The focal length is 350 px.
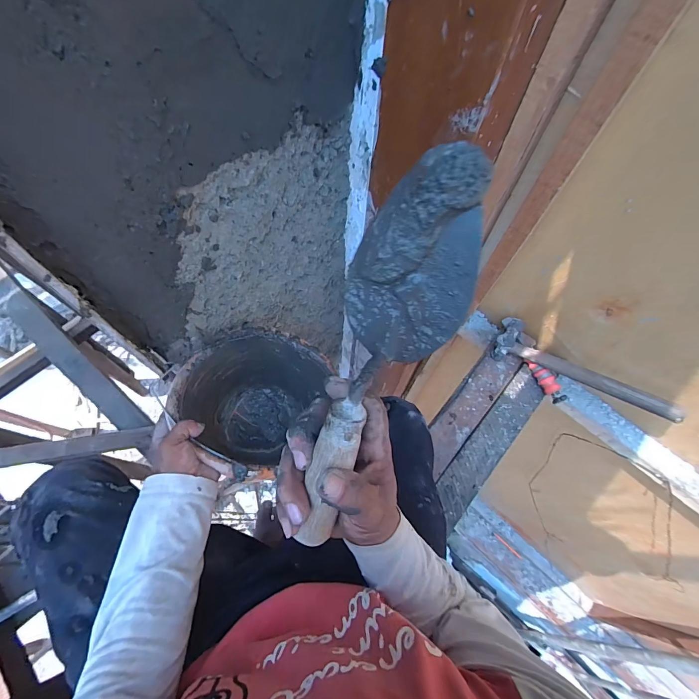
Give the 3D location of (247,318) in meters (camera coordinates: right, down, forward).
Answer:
(-0.196, -0.060, 0.667)

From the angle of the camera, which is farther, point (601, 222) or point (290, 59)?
point (601, 222)

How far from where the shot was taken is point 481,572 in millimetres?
2002

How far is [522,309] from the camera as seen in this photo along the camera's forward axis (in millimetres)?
758

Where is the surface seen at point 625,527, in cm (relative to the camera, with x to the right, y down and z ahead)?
(81.5, 52.7, 102.8)

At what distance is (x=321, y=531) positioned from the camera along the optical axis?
0.266 metres

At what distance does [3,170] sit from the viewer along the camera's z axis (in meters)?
0.269

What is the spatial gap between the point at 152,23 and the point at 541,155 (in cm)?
47.6

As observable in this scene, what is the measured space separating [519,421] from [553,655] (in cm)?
161.7

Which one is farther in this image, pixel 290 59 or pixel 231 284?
pixel 231 284

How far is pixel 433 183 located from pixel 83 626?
0.549 m

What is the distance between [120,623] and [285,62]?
622 mm

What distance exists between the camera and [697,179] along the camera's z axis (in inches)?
18.74

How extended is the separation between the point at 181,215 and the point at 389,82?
0.305 metres

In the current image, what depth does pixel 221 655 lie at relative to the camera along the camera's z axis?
376 millimetres

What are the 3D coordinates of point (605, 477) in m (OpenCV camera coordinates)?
(0.684, 0.342, 0.930)

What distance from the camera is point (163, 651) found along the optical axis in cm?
35.6

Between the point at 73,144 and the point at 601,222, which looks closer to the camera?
the point at 73,144

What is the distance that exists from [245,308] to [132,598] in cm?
43.6

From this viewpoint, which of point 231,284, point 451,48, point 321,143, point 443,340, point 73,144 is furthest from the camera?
point 231,284

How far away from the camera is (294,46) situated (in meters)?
0.372

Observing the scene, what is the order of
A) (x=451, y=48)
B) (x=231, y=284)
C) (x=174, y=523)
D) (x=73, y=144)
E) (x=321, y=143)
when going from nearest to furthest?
(x=73, y=144) < (x=451, y=48) < (x=174, y=523) < (x=321, y=143) < (x=231, y=284)

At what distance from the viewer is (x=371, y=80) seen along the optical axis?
0.451 metres
